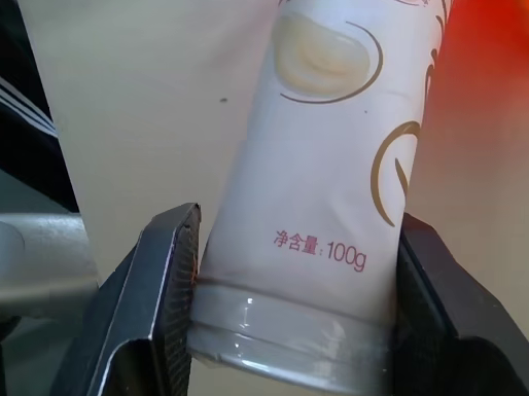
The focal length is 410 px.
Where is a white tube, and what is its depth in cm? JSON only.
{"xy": [293, 307], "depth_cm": 6.9}
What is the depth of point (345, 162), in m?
0.078
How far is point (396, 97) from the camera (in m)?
0.084
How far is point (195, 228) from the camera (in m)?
0.093
